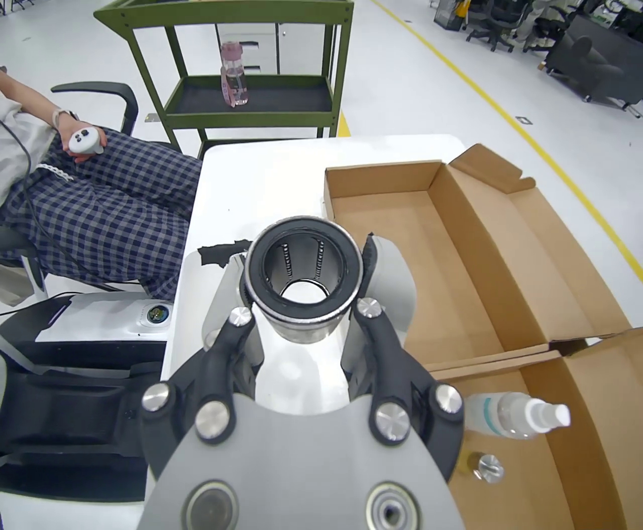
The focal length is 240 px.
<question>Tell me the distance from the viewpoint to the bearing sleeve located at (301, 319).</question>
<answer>Estimated at 10 cm.</answer>
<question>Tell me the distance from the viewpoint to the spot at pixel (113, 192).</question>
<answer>Estimated at 51 cm.</answer>
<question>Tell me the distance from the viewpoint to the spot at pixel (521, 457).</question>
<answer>Estimated at 24 cm.</answer>
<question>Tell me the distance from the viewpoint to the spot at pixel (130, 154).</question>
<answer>Estimated at 55 cm.</answer>
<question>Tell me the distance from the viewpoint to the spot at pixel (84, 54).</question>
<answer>Estimated at 207 cm.</answer>
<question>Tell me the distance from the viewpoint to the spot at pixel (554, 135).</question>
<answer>Estimated at 154 cm.</answer>
